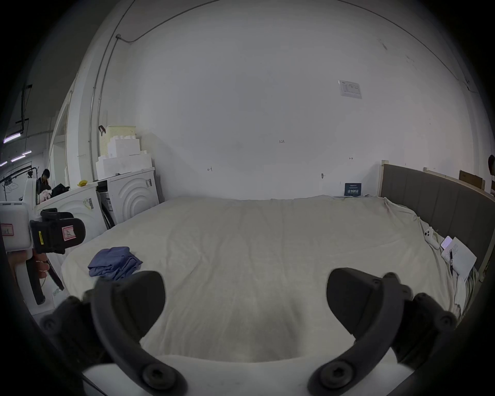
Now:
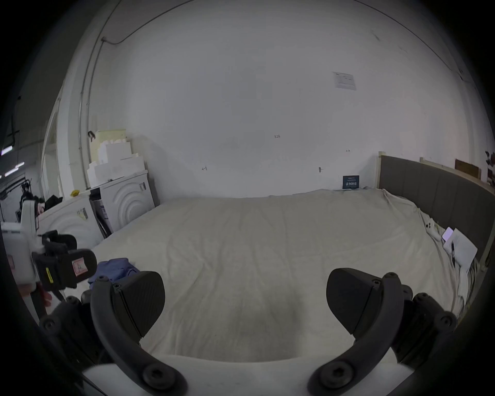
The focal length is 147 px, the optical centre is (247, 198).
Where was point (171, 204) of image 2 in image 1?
[175, 201]
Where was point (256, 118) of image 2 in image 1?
[262, 123]
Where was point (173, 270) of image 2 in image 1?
[171, 261]
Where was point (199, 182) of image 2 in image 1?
[204, 182]
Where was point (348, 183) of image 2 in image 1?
[350, 190]
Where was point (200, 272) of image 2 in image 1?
[197, 264]
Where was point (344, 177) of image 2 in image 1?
[346, 184]
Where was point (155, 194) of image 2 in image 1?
[160, 191]
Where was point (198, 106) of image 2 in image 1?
[207, 108]
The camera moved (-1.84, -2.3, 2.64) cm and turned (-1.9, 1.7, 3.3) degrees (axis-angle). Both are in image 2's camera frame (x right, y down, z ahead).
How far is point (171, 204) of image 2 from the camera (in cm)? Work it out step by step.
In image 1: (175, 201)
Lens distortion: too large to triangulate
Depth ~ 116.5 cm
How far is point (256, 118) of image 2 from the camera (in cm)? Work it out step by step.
In image 1: (262, 123)
Lens distortion: too large to triangulate
Depth ~ 105.1 cm
